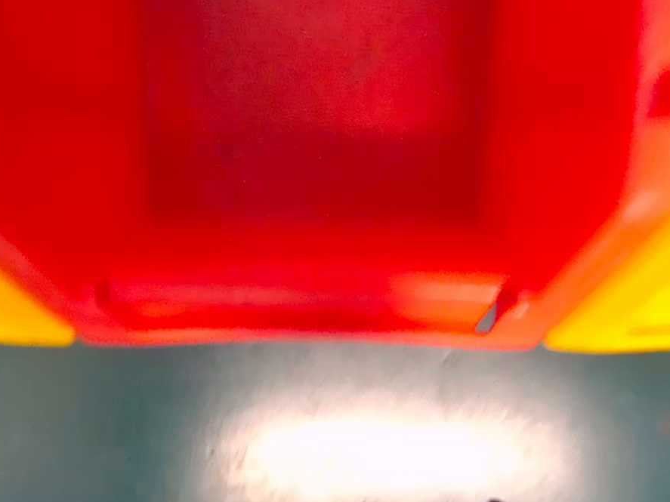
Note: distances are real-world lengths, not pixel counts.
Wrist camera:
> Point (163, 422) from point (342, 127), distance?
11.2 centimetres
> What is the depth value of point (59, 104)?
10.5 centimetres
> What's the z-distance of point (431, 196) from the camera?
15.5 centimetres
> between point (545, 114) and point (464, 173) which is further from camera
point (464, 173)
> Need depth of point (342, 127) from the camera.
15.1 centimetres
> Tell me the distance from the camera to point (163, 422).
17.8 centimetres
